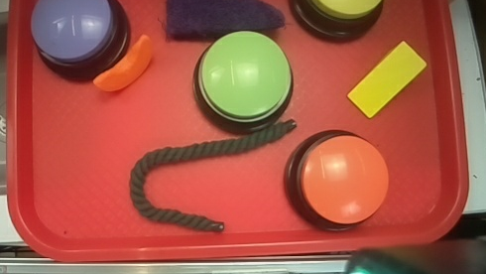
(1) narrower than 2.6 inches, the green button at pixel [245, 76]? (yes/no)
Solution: No.
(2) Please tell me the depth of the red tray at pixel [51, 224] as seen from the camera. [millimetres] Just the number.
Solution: 293
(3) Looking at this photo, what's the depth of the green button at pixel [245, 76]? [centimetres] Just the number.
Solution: 26.9
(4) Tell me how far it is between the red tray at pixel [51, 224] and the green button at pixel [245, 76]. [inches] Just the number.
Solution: 8.5
